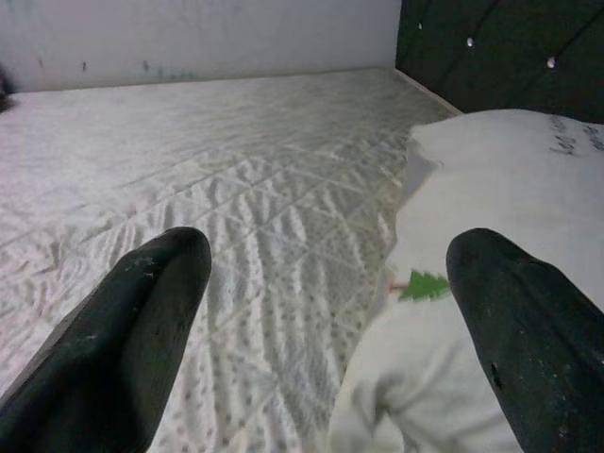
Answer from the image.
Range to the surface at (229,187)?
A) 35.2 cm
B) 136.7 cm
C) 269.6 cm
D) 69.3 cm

D)

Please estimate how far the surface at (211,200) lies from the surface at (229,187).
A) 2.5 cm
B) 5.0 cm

B)

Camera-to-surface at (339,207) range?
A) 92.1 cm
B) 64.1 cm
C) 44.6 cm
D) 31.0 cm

B)

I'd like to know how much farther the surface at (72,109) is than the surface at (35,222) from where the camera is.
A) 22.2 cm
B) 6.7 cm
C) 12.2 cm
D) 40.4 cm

D)

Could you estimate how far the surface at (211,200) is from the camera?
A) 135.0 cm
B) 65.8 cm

B)

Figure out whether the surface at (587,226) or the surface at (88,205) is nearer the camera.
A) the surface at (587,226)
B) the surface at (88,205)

A)

